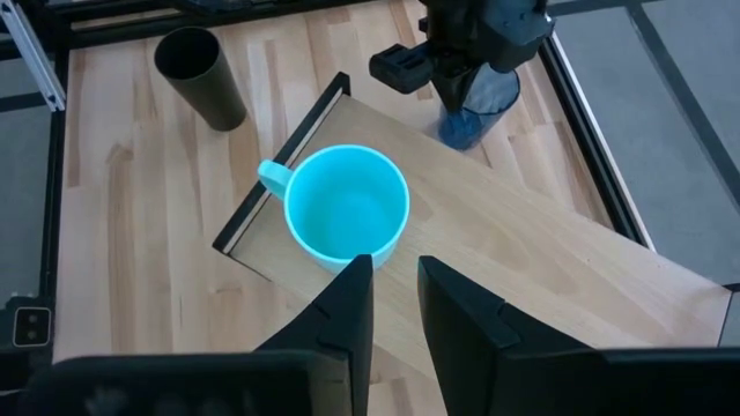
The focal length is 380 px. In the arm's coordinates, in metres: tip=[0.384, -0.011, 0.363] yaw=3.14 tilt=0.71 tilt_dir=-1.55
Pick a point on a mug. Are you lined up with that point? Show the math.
Mug: pixel (346, 208)
Going straight down, the gripper lands at: (386, 320)
Error right in the picture ≈ -0.035 m
Error up in the picture ≈ 0.095 m
Picture right, in the arm's axes = (cos(yaw), sin(yaw)) = (cos(3.14), sin(3.14)) = (-1.000, 0.002)
Picture up, in the arm's axes = (-sin(yaw), cos(yaw)) = (-0.002, -1.000)
Move = error right * picture right + error up * picture up = -0.035 * (-1.000, 0.002) + 0.095 * (-0.002, -1.000) = (0.035, -0.095) m
Target = tip + move = (0.384, -0.011) + (0.035, -0.095) = (0.419, -0.106) m
Length of the move = sqrt(0.035^2 + (-0.095)^2) = 0.101 m
Lined up (within 0.02 m)? 0.101 >= 0.02, so no
